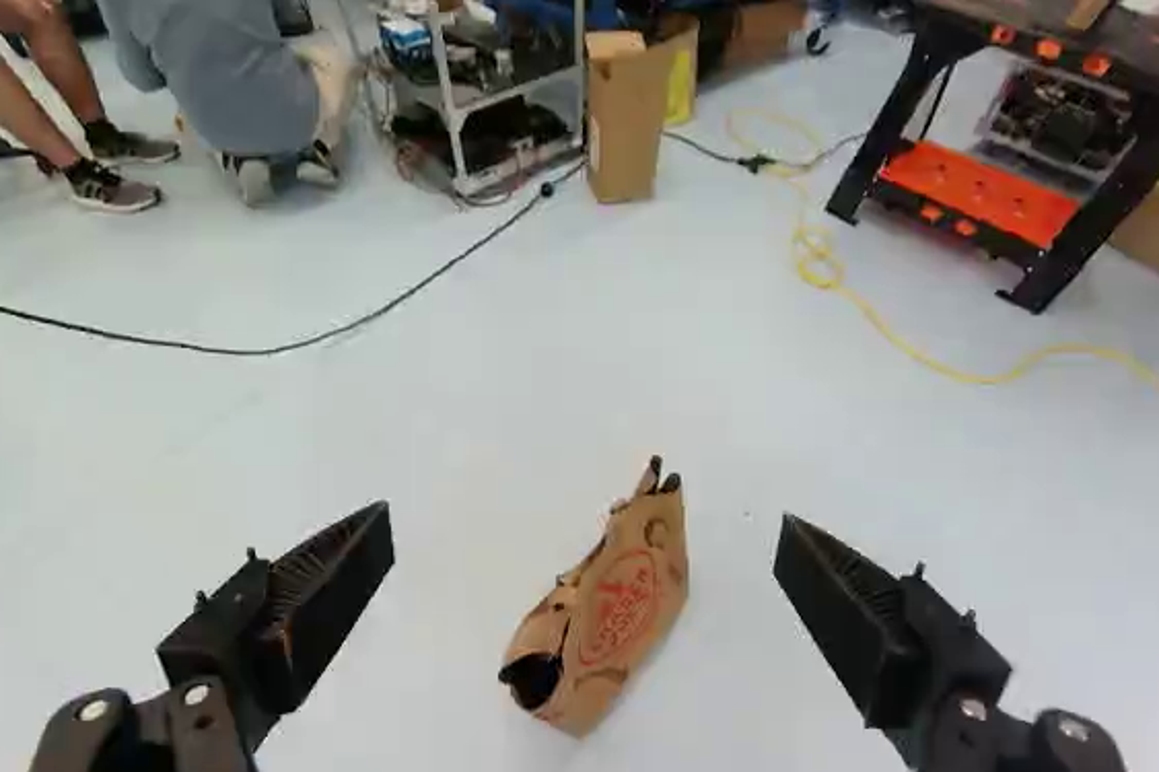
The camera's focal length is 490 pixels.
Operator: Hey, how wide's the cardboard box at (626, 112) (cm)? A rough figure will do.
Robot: 23 cm.
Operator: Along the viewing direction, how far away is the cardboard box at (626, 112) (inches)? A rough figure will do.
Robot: 59 in.
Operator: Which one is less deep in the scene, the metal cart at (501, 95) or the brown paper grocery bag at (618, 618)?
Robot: The brown paper grocery bag.
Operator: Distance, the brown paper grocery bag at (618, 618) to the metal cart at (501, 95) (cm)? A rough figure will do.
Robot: 150 cm.
